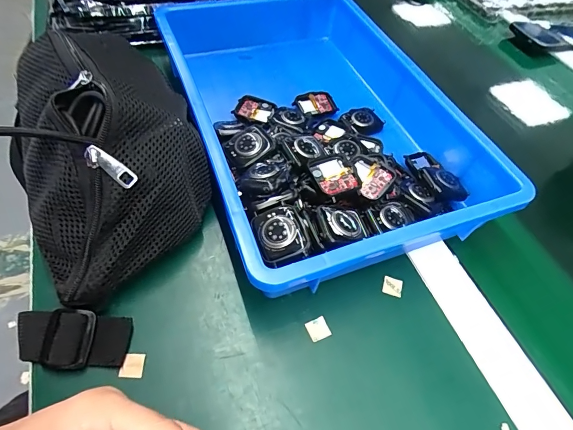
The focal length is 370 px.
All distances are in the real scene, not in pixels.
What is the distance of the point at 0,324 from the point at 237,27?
3.083 ft

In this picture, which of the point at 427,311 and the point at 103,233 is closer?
the point at 103,233

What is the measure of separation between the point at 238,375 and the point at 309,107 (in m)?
0.291

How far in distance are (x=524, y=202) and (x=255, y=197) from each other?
21.8cm

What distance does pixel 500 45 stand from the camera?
63.2cm

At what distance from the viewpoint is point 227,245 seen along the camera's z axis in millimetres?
321

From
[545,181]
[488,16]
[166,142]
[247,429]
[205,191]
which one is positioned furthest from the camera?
[545,181]

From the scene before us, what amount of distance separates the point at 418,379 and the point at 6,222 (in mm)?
1350

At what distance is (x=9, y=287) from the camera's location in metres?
0.970

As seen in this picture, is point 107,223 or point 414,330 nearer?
point 107,223

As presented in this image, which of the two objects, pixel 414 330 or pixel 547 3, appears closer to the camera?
pixel 414 330

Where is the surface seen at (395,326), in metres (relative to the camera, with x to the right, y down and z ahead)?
(0.086, 0.088, 0.294)

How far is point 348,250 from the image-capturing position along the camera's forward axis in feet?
0.844

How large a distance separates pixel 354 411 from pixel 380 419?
18 mm

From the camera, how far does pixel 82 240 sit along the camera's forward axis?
262 millimetres

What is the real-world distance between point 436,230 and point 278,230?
0.119 meters

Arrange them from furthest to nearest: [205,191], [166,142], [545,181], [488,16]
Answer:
[545,181]
[488,16]
[205,191]
[166,142]

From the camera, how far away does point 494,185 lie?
0.350 meters

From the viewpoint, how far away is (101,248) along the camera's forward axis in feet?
0.853

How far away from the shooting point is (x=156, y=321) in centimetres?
27.8

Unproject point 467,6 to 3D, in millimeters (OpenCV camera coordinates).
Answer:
(347, -399, 691)

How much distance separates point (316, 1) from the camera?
1.555ft

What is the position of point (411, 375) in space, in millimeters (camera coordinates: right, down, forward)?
(91, 118, 273)
